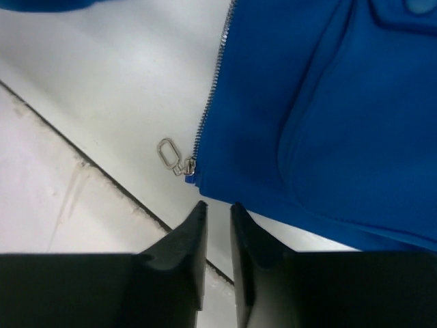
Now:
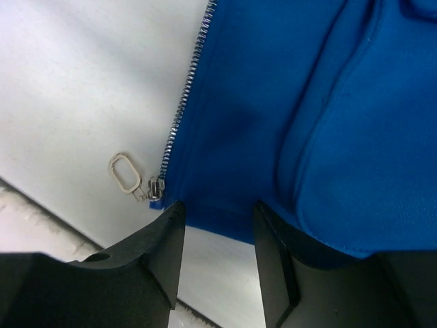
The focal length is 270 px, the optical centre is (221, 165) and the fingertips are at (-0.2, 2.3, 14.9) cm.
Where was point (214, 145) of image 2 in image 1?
[231, 134]
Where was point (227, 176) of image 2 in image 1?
[242, 158]
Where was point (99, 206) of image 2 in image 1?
[149, 178]
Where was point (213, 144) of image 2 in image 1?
[231, 134]
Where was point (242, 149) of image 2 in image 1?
[253, 138]
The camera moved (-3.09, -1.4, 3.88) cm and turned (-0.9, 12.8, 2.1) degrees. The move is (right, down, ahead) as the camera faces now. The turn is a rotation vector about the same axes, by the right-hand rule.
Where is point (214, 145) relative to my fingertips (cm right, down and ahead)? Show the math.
In image 1: (231, 134)
Lens distortion: small
With the camera's turn undone = (231, 134) rotated by (0.9, -12.8, -2.1) degrees = (169, 130)
Disparity in x = 169 − 214 = -45 px
Pixels from centre = 169 − 221 = -52 px
Depth = (focal length × move right − pixels from centre × move ahead) ÷ disparity = (270 × (-3.09) − (-52) × 3.88) ÷ (-45) = (-834.3 − (-201.76)) ÷ (-45) = -632.54 ÷ (-45) = 14.1 cm
Right of the camera = (x − centre x) × depth ÷ focal length = (214 − 221) × 14.1 ÷ 270 = -0.4 cm
Down from the camera = (y − centre y) × depth ÷ focal length = (145 − 165) × 14.1 ÷ 270 = -1.0 cm
From the fingertips = (right, down, depth) − fingertips = (-0.4, -1.0, 14.1) − (-0.2, 2.3, 14.9) = (-0.2, -3.3, -0.8) cm
Between the fingers? no
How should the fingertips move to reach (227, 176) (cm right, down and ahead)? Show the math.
In image 1: (242, 158)
Lens distortion: small
With the camera's turn undone = (242, 158) rotated by (0.9, -12.8, -2.1) degrees = (181, 154)
Disparity in x = 181 − 227 = -46 px
Pixels from centre = 181 − 221 = -40 px
Depth = (focal length × move right − pixels from centre × move ahead) ÷ disparity = (270 × (-3.09) − (-40) × 3.88) ÷ (-46) = (-834.3 − (-155.2)) ÷ (-46) = -679.1 ÷ (-46) = 14.8 cm
Right of the camera = (x − centre x) × depth ÷ focal length = (227 − 221) × 14.8 ÷ 270 = 0.3 cm
Down from the camera = (y − centre y) × depth ÷ focal length = (176 − 165) × 14.8 ÷ 270 = 0.6 cm
From the fingertips = (right, down, depth) − fingertips = (0.3, 0.6, 14.8) − (-0.2, 2.3, 14.9) = (0.5, -1.7, -0.1) cm
Between the fingers? maybe
